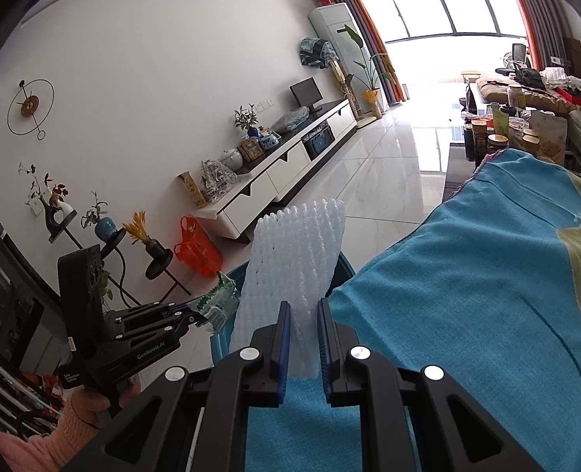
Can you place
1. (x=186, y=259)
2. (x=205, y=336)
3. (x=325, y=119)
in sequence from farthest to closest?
1. (x=325, y=119)
2. (x=186, y=259)
3. (x=205, y=336)

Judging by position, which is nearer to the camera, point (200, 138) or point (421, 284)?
point (421, 284)

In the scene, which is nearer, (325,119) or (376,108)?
(325,119)

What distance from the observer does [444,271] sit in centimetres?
15.6

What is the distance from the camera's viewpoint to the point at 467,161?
2.624ft

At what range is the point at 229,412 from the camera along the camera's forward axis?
0.158ft

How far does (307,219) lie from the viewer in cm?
16.7

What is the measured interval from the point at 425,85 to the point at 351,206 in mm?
3513

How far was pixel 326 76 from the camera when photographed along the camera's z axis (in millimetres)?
2657

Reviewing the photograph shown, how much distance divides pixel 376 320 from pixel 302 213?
93mm

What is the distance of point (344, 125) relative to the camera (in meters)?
2.402

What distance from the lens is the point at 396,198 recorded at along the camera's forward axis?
4.674 feet

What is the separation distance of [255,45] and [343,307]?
2.641 m

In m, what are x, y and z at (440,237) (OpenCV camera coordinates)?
(0.126, 0.000, 0.176)

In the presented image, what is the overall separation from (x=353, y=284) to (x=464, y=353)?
104 mm

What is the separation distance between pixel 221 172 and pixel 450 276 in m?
1.743

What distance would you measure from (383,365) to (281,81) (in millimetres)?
2704

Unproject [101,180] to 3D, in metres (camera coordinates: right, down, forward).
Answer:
(-1.251, -0.386, 1.201)

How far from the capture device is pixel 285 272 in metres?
0.152

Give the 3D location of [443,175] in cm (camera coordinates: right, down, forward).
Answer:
(105.3, -43.8, 140.2)

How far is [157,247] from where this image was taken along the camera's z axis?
53.17 inches

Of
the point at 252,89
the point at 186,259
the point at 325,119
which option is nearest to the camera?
the point at 186,259
